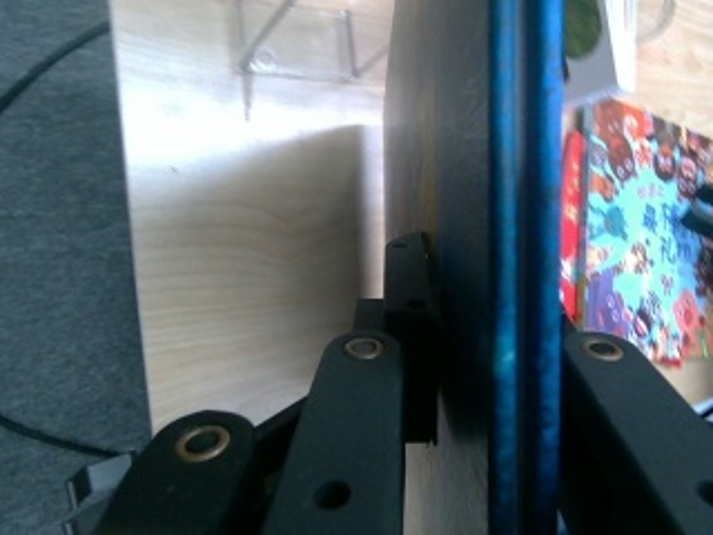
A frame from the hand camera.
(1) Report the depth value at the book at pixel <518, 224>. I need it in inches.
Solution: 2.3 inches
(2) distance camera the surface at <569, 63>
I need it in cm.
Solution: 30.3 centimeters
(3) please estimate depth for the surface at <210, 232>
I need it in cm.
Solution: 30.6 centimeters
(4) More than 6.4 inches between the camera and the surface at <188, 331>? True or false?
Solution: True
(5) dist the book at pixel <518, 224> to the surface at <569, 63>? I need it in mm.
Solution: 301 millimeters
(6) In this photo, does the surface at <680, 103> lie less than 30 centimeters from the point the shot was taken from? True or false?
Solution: False
